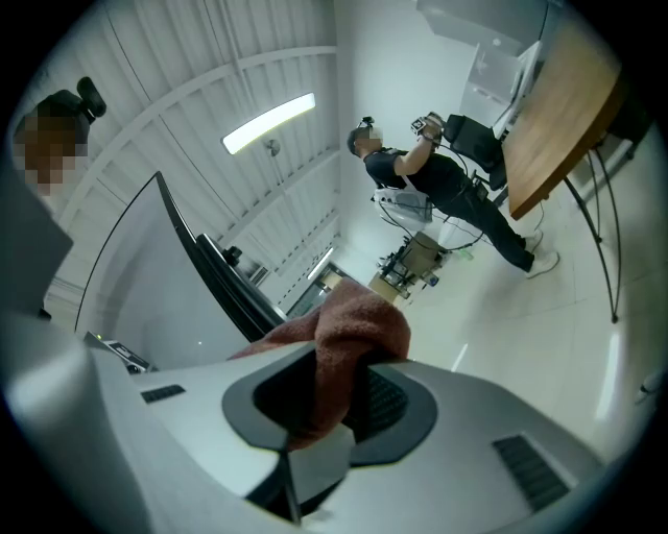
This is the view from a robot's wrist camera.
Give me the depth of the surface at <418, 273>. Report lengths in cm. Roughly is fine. ~319 centimetres.
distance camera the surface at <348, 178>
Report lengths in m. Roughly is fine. ~2.98 metres.
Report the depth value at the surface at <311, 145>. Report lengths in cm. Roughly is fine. ~220 centimetres.
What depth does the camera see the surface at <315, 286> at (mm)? ~5272 millimetres.
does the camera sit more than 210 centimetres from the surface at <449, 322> No.
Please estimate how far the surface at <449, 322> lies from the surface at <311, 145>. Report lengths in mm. ~3070 millimetres.
